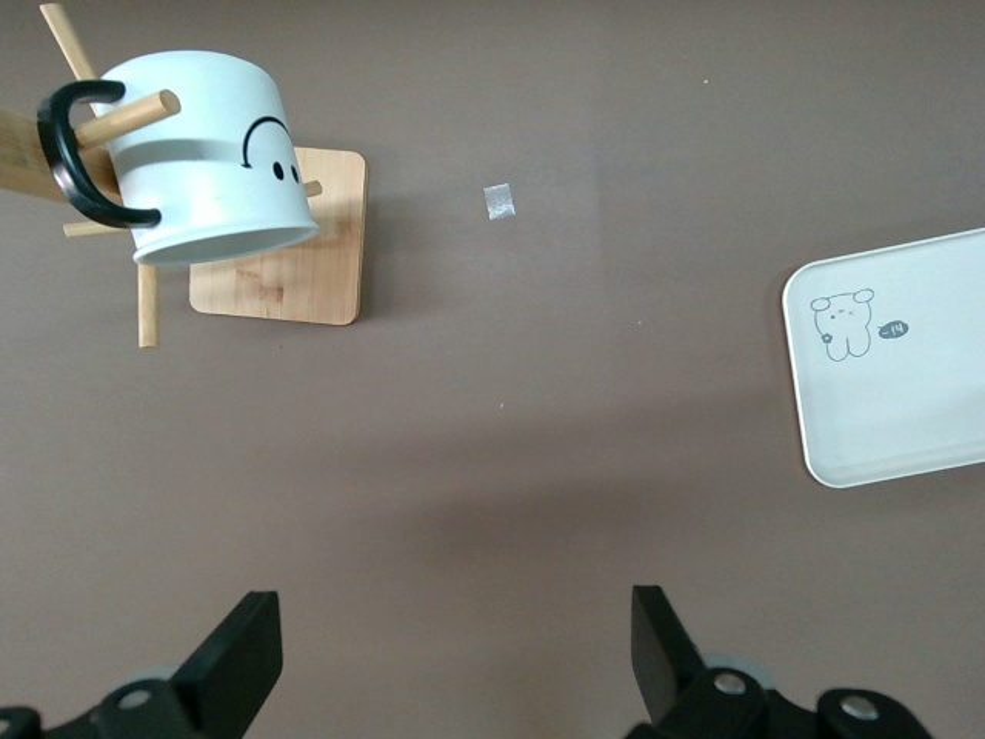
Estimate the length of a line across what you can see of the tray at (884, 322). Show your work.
Real size ≈ 21.8 cm
Edge pixels: (880, 250), (912, 474)
Apparent size = sqrt((912 - 880)^2 + (474 - 250)^2) = 226 px
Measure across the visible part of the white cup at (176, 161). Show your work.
Real size ≈ 10.5 cm
Edge pixels: (66, 194), (286, 129)
Apparent size = sqrt((286 - 66)^2 + (194 - 129)^2) = 229 px
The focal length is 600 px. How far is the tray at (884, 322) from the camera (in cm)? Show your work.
Depth = focal length * real size / apparent size = 600 * 21.8 / 226 = 57.9 cm
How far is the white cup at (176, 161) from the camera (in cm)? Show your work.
Depth = focal length * real size / apparent size = 600 * 10.5 / 229 = 27.5 cm
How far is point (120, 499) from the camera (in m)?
0.598
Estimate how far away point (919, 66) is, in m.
0.532
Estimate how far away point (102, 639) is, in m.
0.616
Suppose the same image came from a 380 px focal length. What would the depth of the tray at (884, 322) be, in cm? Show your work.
Depth = focal length * real size / apparent size = 380 * 21.8 / 226 = 36.7 cm
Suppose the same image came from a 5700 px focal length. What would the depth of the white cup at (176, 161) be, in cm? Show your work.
Depth = focal length * real size / apparent size = 5700 * 10.5 / 229 = 261.4 cm
